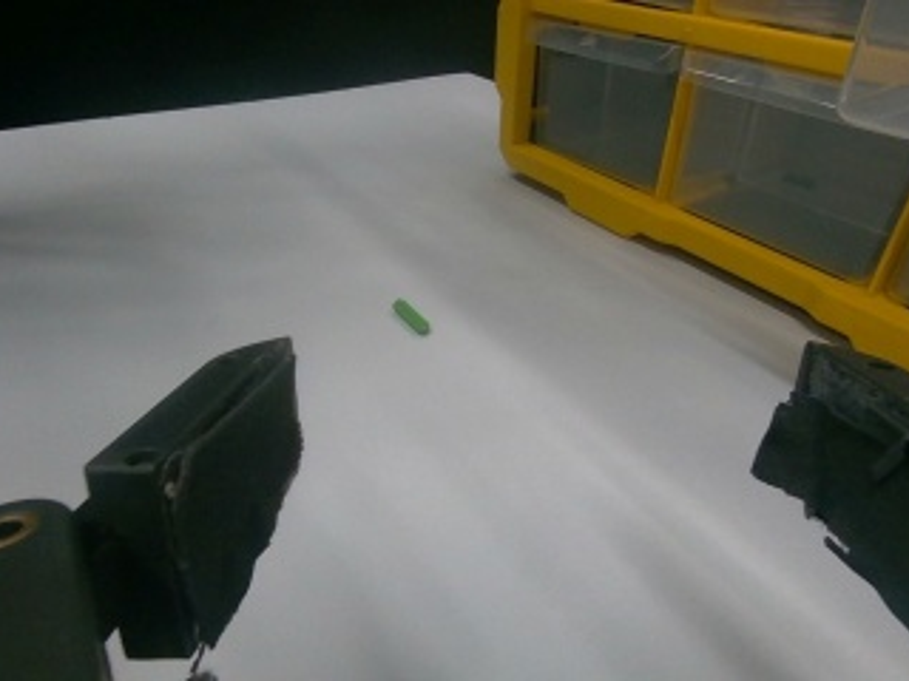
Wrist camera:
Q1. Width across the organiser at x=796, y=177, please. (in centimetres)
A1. Looks like 10.6 centimeters.

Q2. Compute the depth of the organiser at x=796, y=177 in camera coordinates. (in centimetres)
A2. 28.4 centimeters, roughly.

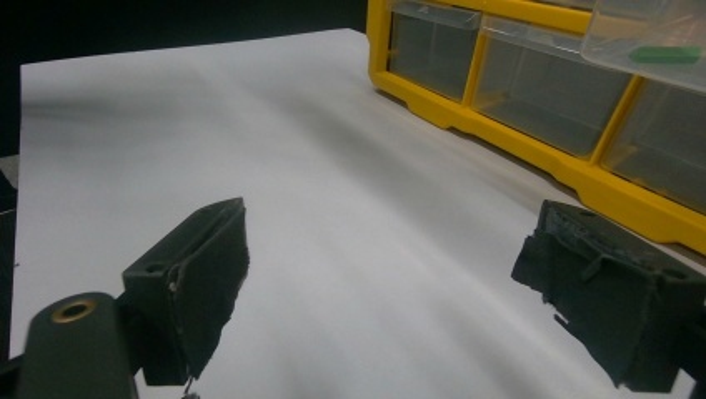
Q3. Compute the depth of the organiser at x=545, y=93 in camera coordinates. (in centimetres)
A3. 27.8 centimeters, roughly.

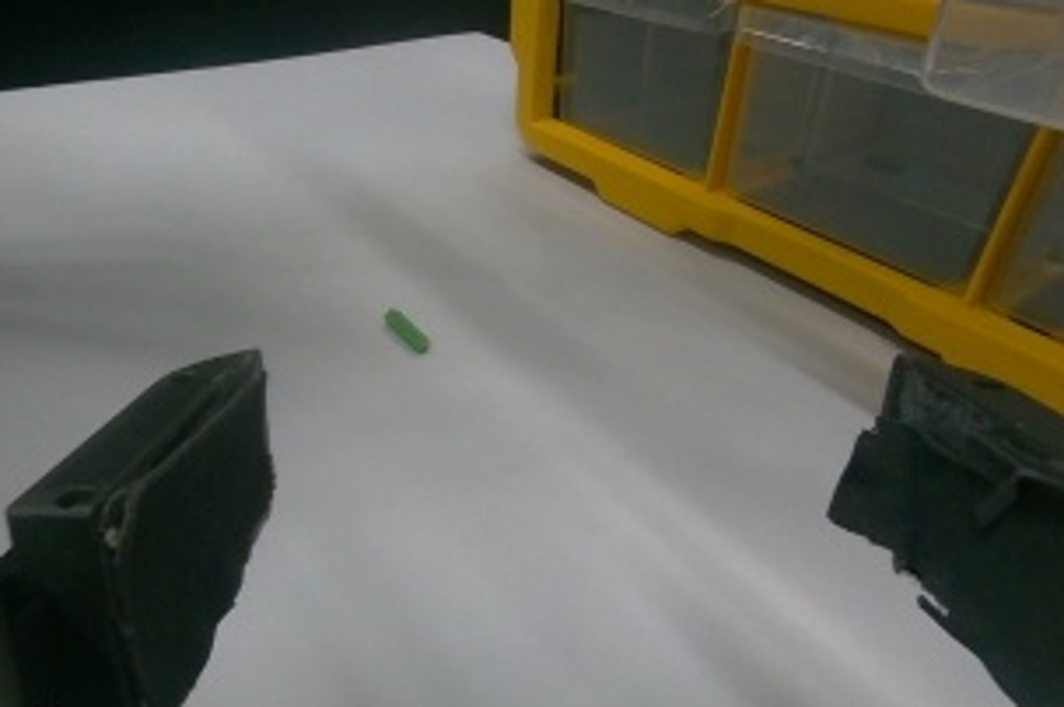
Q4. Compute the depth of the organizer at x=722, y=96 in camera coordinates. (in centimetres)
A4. 33.0 centimeters, roughly.

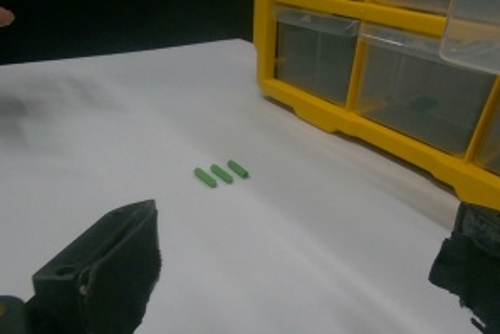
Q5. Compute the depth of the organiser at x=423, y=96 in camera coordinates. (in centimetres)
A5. 29.4 centimeters, roughly.

